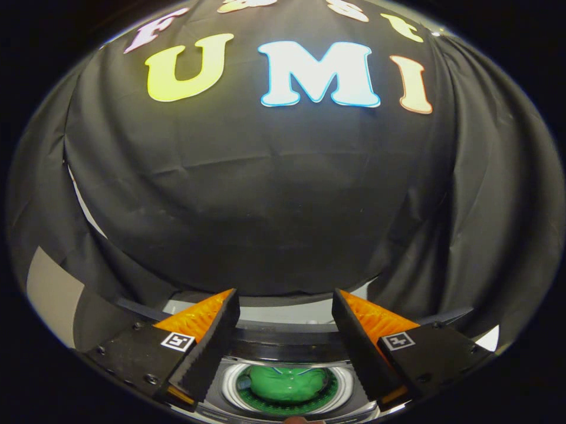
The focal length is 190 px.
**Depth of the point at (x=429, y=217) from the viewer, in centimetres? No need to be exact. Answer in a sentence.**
That's 68 cm.

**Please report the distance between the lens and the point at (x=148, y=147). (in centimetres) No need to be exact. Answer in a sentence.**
The point at (x=148, y=147) sits about 52 cm away.

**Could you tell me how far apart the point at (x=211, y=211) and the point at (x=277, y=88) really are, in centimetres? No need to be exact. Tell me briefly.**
Approximately 52 cm.

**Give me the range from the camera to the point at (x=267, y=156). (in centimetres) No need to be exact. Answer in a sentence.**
It's 57 cm away.

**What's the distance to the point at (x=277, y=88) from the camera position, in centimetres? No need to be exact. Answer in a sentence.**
The depth is 46 cm.

